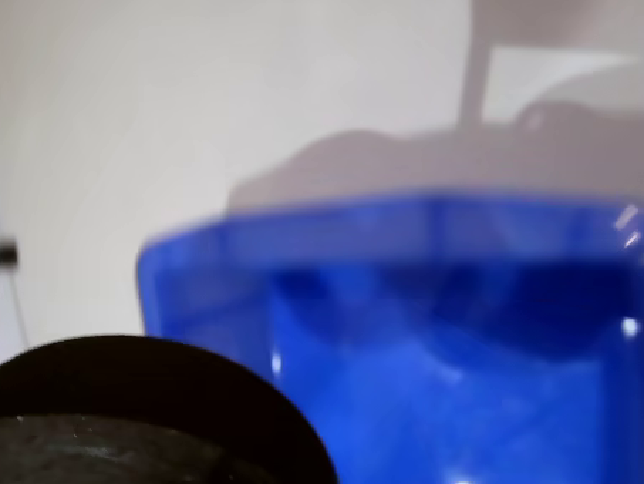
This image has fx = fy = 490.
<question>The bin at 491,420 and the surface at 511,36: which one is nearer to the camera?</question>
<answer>The surface at 511,36</answer>
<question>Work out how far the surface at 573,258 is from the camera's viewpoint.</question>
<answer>13.5 centimetres</answer>
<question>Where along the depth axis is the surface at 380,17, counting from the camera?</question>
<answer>15.4 centimetres</answer>
